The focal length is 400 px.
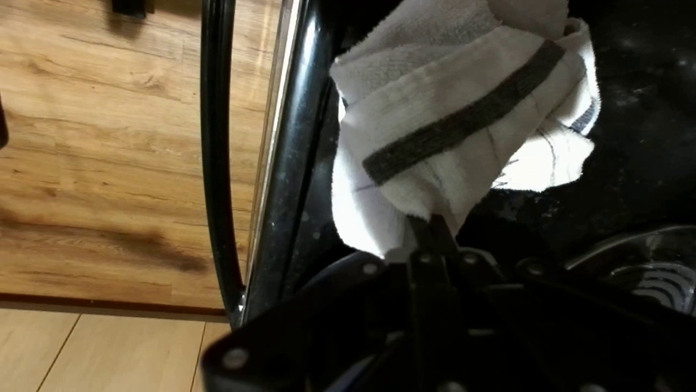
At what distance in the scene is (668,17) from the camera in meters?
0.27

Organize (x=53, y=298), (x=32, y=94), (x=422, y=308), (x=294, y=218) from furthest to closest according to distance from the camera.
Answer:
1. (x=53, y=298)
2. (x=32, y=94)
3. (x=294, y=218)
4. (x=422, y=308)

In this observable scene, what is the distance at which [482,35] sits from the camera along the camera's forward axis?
186 mm

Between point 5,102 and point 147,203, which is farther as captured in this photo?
point 147,203

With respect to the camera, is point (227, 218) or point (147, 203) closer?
point (227, 218)

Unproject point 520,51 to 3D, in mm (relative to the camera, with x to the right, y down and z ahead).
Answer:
(80, -68, 188)

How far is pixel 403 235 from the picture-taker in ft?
0.53

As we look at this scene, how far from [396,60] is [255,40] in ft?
3.50

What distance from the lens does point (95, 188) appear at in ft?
4.19

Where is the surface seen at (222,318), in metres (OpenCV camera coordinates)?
(-0.527, 0.499, 1.631)

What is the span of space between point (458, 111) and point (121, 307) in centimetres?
171.1

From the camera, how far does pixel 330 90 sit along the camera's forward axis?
9.88 inches

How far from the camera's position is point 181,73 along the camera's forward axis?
3.727ft

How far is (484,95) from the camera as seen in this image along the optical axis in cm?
17.7

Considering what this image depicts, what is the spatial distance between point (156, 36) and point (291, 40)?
1022 mm

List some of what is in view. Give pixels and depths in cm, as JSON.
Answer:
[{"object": "towel", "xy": [456, 109], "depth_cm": 17.2}]

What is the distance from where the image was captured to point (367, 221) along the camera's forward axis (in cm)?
17.8

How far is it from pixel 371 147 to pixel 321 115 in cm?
9.6
